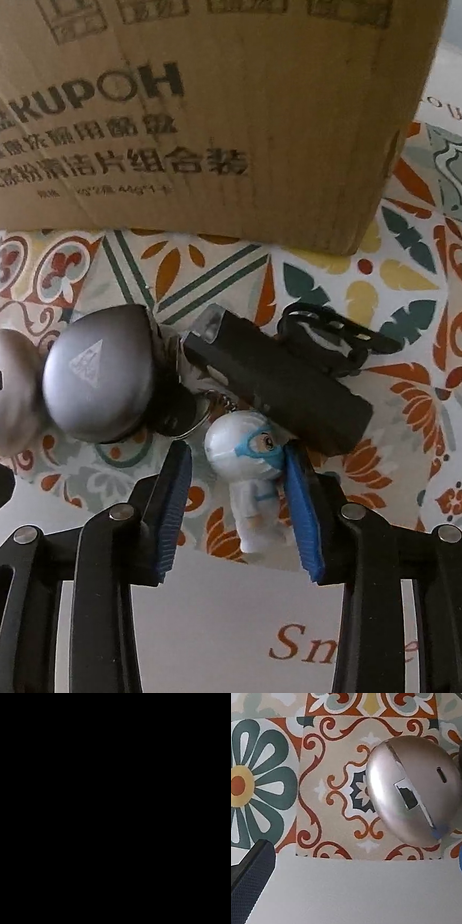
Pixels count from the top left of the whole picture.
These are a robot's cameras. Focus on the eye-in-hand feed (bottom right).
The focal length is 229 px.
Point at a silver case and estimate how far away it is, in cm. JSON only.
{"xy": [413, 784], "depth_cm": 11.1}
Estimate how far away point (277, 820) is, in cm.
13.7
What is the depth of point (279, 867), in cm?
13.2
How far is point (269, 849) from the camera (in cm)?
10.1
